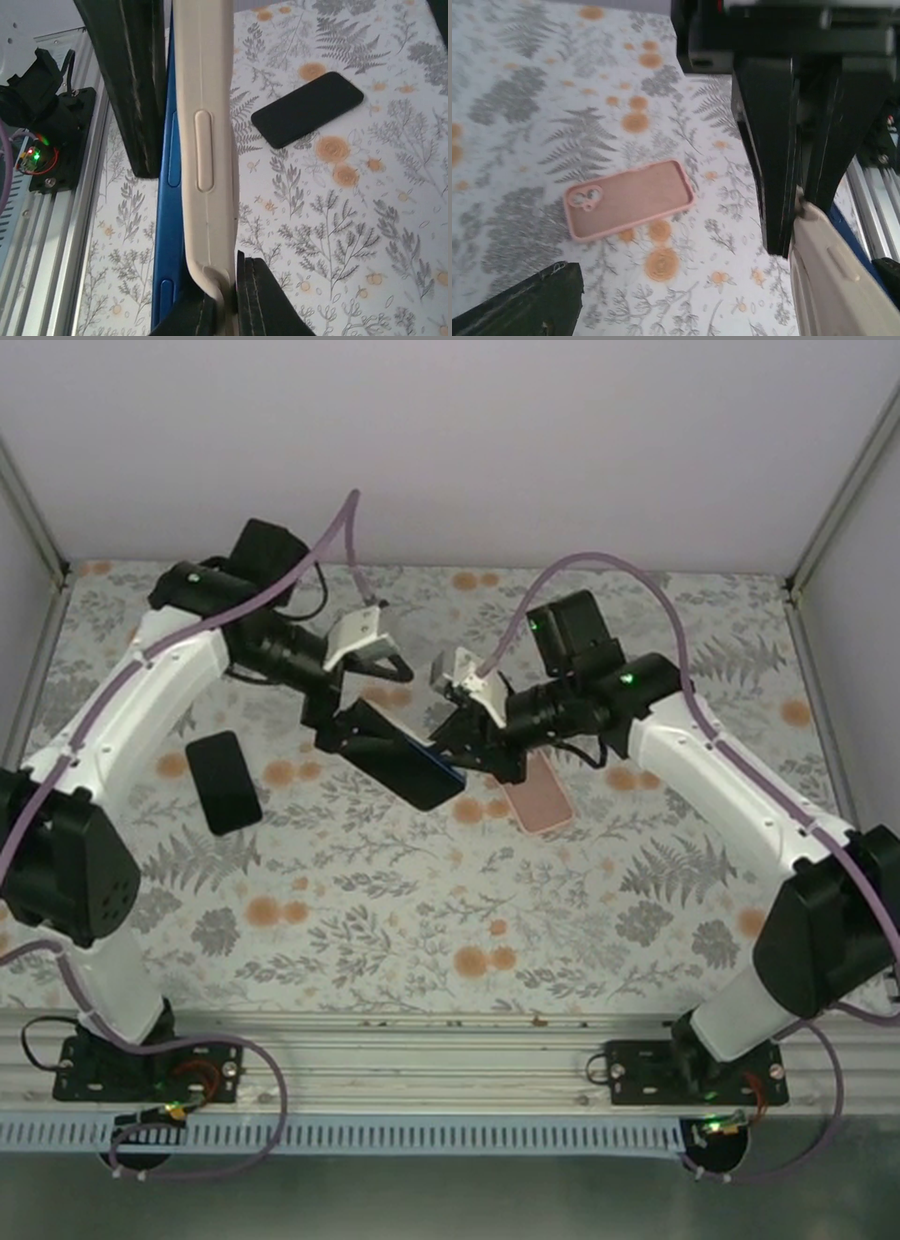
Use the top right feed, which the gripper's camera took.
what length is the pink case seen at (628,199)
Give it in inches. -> 6.1 inches
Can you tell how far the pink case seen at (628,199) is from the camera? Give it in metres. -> 0.384 metres
